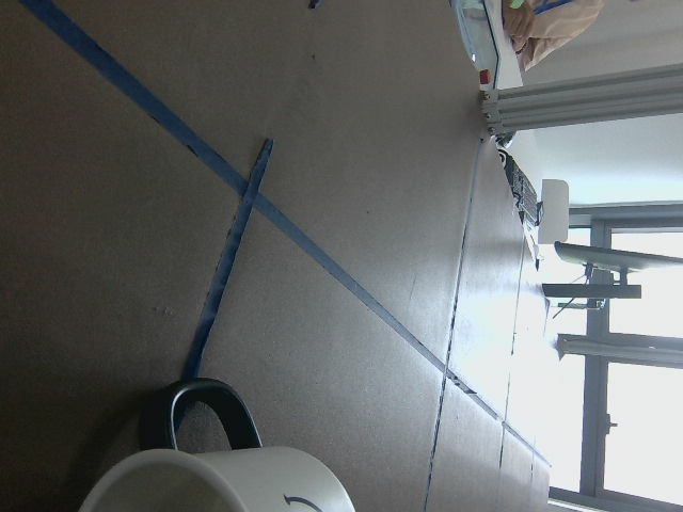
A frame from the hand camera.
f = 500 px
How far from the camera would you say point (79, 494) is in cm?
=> 19.9 cm
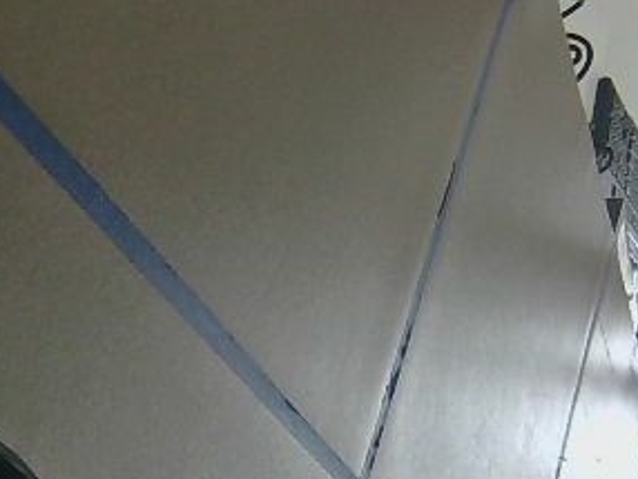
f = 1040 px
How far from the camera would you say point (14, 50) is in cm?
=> 28.6 cm
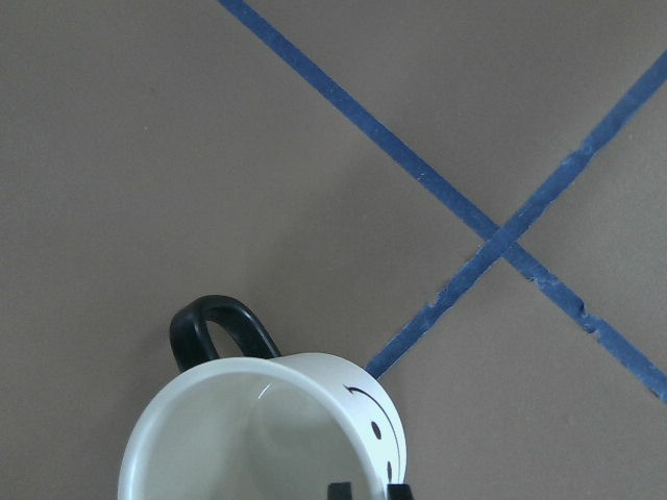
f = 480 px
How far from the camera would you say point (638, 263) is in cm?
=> 22.7 cm
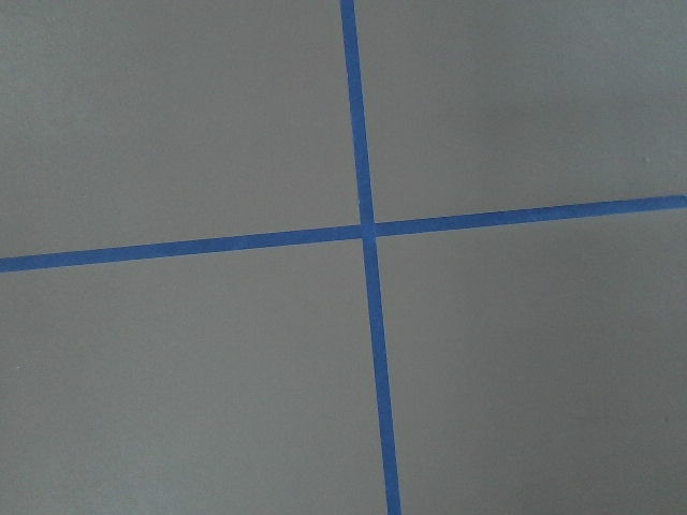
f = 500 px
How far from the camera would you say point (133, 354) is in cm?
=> 36.5 cm
